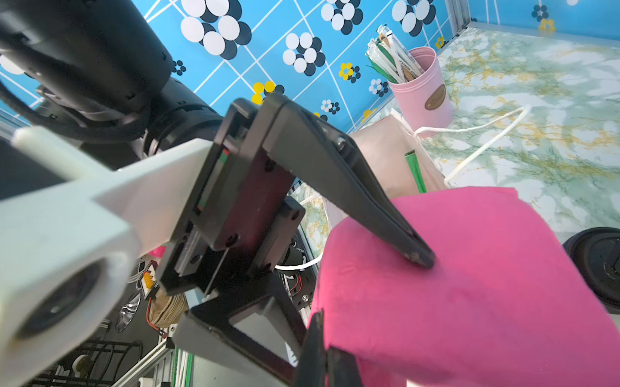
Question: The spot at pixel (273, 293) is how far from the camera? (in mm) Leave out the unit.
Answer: 160

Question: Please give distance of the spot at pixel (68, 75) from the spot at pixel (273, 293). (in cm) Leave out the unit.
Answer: 14.5

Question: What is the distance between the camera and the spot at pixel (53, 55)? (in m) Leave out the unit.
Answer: 0.109

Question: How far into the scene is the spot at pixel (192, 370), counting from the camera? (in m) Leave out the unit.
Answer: 0.682

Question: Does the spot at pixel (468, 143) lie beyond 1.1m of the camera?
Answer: Nope

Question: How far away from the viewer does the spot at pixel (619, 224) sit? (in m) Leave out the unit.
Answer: 0.320

